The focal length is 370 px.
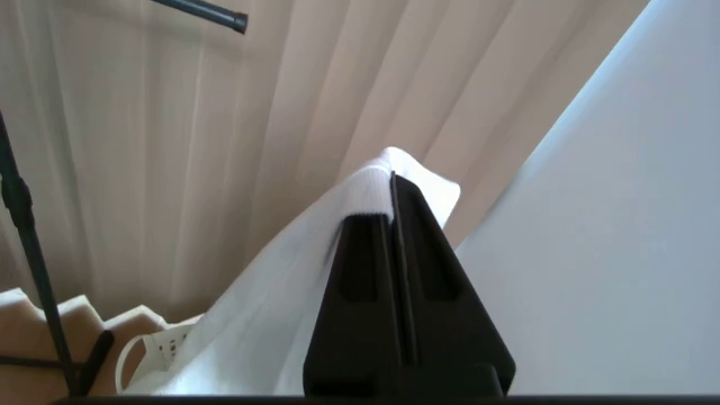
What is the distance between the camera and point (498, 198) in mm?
949

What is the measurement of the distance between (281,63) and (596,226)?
67.2cm

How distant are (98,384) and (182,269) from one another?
422 millimetres

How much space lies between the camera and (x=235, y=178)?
89.3 centimetres

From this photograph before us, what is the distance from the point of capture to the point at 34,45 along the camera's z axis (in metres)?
0.68

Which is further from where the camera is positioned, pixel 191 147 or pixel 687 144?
pixel 191 147

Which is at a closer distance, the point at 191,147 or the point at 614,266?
the point at 614,266

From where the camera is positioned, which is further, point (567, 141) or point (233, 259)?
point (233, 259)

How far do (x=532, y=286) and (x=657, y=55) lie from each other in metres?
0.49

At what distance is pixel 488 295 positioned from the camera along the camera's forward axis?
916 millimetres

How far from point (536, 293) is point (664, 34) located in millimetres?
532

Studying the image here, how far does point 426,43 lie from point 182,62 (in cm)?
47.0

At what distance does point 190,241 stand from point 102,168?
0.950 ft

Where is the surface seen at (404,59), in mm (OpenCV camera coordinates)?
(86, -280, 709)

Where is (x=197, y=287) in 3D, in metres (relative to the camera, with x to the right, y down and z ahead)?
(-0.533, 0.278, 1.185)

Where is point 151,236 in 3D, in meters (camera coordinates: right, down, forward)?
(-0.606, 0.099, 1.046)

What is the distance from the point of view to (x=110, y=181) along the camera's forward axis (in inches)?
34.81

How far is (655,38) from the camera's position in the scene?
644 millimetres

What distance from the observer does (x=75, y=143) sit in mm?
788

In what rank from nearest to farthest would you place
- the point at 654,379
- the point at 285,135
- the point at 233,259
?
1. the point at 654,379
2. the point at 285,135
3. the point at 233,259

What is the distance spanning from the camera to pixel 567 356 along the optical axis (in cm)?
67.1

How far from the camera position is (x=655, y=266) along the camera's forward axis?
1.854 ft

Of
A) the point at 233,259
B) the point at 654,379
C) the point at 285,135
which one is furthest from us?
the point at 233,259
